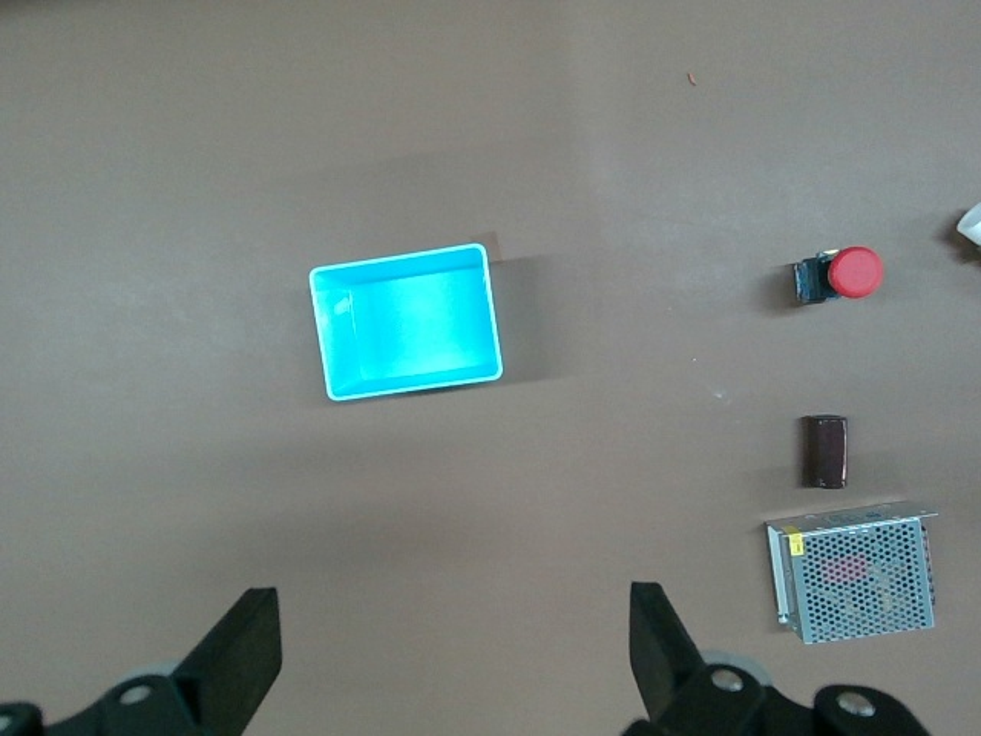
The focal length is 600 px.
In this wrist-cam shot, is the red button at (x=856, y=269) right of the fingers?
Yes.
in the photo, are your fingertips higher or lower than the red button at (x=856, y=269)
Lower.
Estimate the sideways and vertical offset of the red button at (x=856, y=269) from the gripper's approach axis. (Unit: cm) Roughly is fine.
28 cm to the right and 12 cm up.
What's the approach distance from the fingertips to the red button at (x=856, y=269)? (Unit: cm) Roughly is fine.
29 cm.
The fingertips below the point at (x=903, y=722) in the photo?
No.
